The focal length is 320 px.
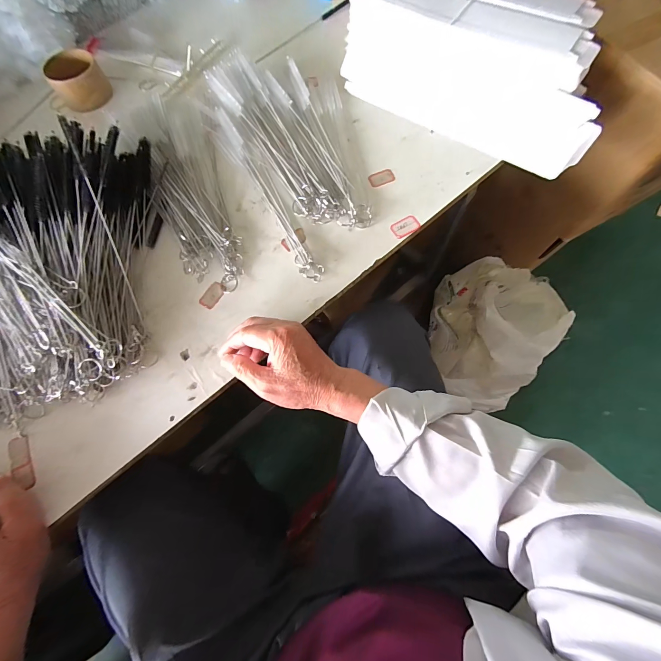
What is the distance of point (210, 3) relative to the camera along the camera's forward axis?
589 mm

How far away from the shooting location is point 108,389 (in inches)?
14.84

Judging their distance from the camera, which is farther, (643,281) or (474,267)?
(643,281)

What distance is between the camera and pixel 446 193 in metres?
0.443

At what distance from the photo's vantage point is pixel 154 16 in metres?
0.569

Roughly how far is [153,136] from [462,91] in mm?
451

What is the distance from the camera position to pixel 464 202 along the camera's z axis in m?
0.676

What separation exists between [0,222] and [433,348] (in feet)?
3.029

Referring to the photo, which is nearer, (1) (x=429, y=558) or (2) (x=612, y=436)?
(1) (x=429, y=558)

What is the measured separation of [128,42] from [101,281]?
1.574ft

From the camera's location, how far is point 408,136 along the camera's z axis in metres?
0.479

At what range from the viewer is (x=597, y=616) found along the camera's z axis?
0.177 m

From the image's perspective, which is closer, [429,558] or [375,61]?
[429,558]

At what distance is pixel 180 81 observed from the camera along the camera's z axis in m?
0.523

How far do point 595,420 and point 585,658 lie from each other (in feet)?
3.403

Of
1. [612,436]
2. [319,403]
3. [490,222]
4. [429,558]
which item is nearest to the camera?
[319,403]

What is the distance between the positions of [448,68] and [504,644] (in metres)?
0.635

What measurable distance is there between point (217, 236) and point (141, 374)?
0.201m

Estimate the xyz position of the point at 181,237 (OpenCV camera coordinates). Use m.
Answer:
(-0.197, -0.123, 0.421)

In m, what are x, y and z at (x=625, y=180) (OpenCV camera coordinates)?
(0.490, -0.250, 0.530)

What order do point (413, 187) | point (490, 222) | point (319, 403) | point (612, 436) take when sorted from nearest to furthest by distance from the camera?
1. point (319, 403)
2. point (413, 187)
3. point (490, 222)
4. point (612, 436)

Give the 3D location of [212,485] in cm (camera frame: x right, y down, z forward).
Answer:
(-20.1, 26.3, 54.2)

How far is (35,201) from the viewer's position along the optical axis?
0.377 meters
